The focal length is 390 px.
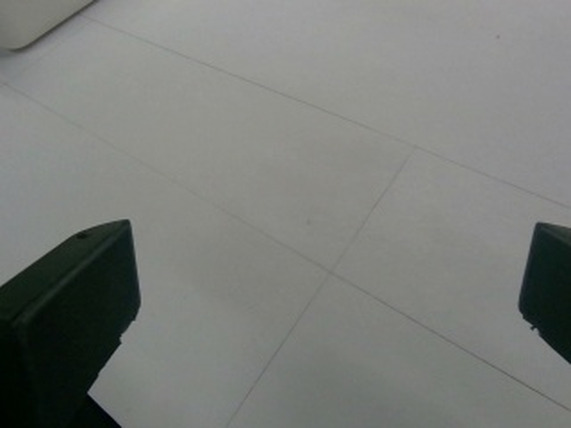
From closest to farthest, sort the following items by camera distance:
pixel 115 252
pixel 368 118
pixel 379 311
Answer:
pixel 115 252, pixel 379 311, pixel 368 118

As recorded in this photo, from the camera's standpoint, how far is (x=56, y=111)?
11.26 inches

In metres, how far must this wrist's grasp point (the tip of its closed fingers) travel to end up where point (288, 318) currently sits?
0.084

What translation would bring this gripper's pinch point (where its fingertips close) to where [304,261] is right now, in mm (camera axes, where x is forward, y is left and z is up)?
(85, 1, -18)

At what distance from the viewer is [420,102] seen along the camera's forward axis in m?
0.242

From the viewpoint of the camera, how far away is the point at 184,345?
0.604ft

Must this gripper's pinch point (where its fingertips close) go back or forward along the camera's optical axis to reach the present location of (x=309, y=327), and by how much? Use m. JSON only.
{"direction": "forward", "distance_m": 0.068}

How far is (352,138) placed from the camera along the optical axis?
23.4 centimetres

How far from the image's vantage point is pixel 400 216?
0.203 metres

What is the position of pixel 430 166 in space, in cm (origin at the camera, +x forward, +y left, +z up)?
(21.6, -8.2, 2.7)

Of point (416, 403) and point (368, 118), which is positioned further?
point (368, 118)

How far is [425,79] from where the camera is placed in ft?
0.825

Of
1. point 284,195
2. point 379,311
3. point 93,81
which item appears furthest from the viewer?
point 93,81

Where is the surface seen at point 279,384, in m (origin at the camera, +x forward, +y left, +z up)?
(0.169, 0.003, -0.074)

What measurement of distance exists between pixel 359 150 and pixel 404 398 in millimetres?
134

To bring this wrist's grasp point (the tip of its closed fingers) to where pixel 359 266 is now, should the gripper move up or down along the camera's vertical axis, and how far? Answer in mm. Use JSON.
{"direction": "down", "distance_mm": 20}

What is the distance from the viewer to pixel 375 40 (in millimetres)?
279

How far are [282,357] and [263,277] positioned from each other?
0.133ft

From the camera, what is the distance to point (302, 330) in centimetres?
18.0

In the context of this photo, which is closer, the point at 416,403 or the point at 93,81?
the point at 416,403

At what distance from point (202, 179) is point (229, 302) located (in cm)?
8.1

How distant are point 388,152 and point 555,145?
0.300ft

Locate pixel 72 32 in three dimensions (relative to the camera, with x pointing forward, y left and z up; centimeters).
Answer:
(33.8, 18.5, 15.8)

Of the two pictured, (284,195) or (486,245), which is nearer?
(486,245)

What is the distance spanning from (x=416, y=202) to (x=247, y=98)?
13.4 cm

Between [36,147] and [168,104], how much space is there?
0.095 m

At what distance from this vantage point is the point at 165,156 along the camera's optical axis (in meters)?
0.249
